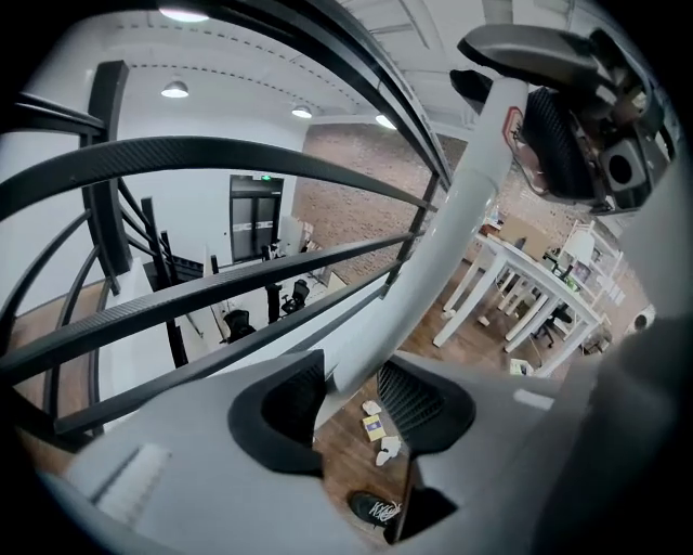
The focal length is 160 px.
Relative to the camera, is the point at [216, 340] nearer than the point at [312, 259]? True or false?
False
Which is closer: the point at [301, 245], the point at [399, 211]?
The point at [399, 211]
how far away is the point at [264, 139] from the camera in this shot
~12.6 ft
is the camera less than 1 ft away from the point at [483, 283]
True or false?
False
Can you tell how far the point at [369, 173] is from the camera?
~12.9 ft
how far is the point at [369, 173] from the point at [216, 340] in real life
~18.5 ft
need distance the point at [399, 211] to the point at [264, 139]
~14.9 ft
